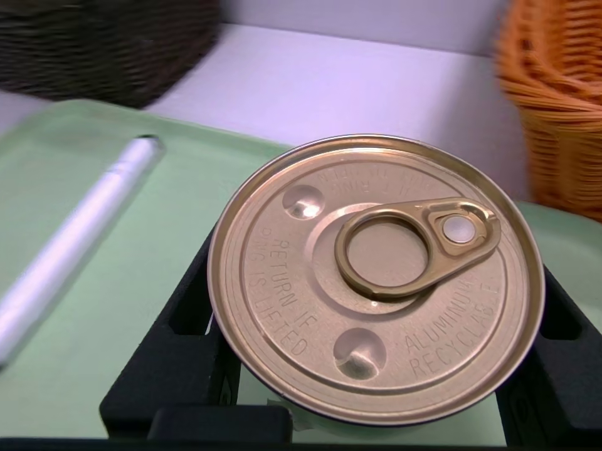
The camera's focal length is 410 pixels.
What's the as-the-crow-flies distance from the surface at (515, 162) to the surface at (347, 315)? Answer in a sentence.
The distance from the surface at (515, 162) to the surface at (347, 315) is 20.8 cm.
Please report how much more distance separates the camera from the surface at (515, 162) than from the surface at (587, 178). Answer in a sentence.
Taking the surface at (587, 178) as the reference, the surface at (515, 162) is farther away by 8.0 cm.
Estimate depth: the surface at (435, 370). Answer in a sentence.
The camera is separated from the surface at (435, 370) by 6.9 cm.
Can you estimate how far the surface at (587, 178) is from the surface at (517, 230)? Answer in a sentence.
Taking depth into account, the surface at (517, 230) and the surface at (587, 178) are 9.8 cm apart.
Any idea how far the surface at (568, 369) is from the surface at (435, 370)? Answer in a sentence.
From the surface at (568, 369) to the surface at (435, 370) it is 2.4 cm.
